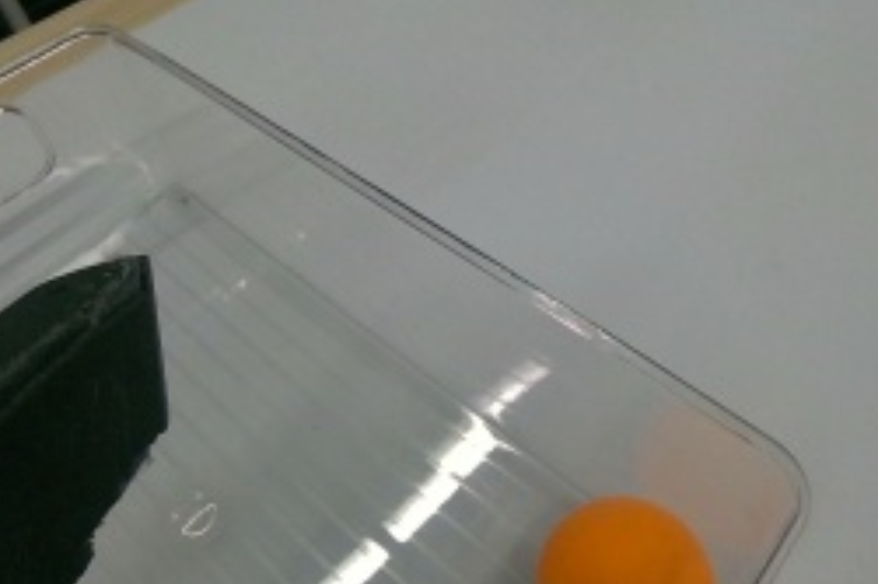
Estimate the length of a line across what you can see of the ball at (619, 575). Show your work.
Physical size: about 4.0 cm
Opposite edges: (536, 575), (711, 575)
Apparent size = 711 - 536 = 175 px
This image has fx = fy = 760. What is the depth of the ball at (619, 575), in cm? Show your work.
Distance from the camera = focal length * physical size / apparent size = 760 * 4.0 / 175 = 17.4 cm
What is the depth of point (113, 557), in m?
0.217
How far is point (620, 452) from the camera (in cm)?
22.6
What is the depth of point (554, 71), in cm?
35.2
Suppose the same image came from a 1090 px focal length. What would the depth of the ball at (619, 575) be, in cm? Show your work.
Distance from the camera = focal length * physical size / apparent size = 1090 * 4.0 / 175 = 24.9 cm
